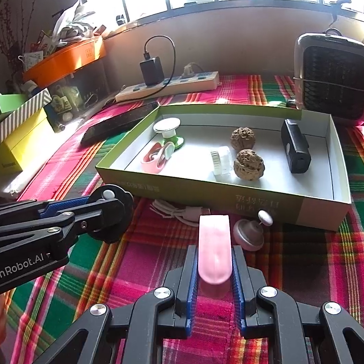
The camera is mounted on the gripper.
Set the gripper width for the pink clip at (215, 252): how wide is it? Probably around 17 millimetres.
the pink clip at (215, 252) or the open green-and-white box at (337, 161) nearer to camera Looks like the pink clip.
